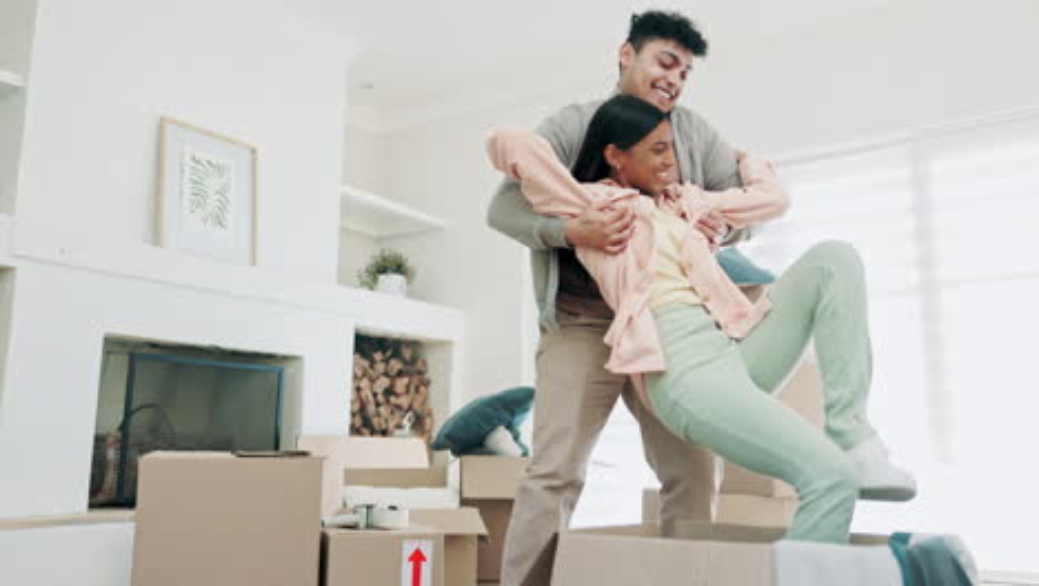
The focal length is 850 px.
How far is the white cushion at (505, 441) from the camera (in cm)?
271.3
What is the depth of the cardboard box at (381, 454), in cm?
342.7
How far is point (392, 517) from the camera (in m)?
1.84
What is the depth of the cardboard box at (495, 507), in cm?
246.9
